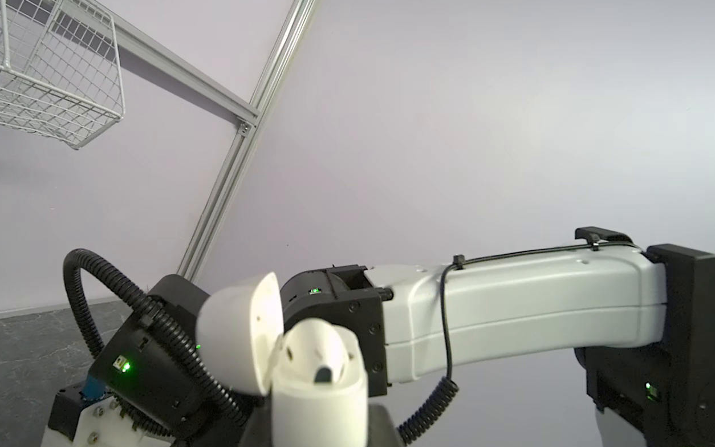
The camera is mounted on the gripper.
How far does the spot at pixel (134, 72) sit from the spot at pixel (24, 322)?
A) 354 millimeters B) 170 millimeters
A
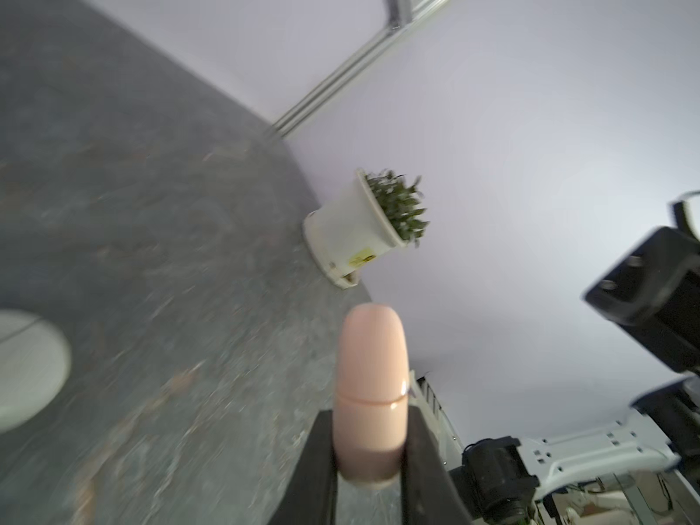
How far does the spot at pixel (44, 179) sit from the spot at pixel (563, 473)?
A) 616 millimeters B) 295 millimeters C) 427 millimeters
A
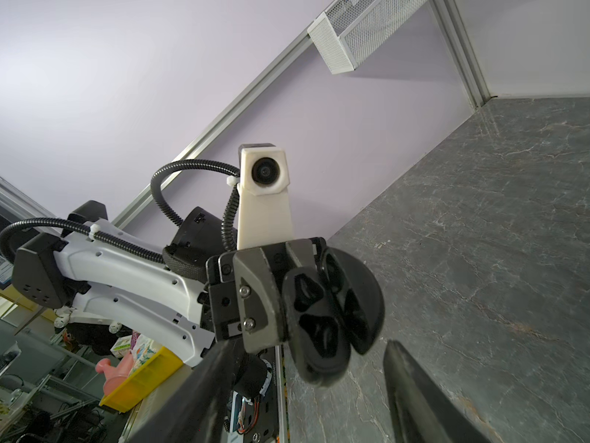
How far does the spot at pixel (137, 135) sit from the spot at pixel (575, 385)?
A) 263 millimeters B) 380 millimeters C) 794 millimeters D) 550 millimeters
C
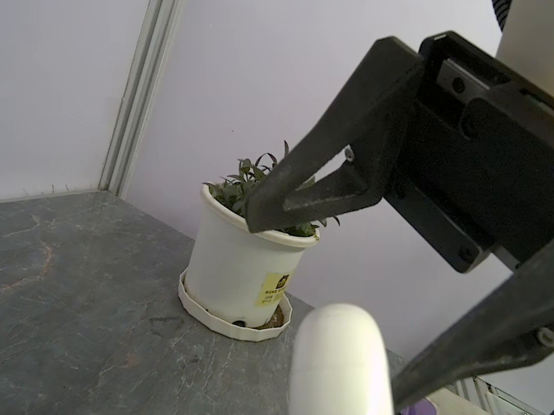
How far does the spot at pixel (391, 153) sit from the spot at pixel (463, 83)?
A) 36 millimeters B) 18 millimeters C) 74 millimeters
A
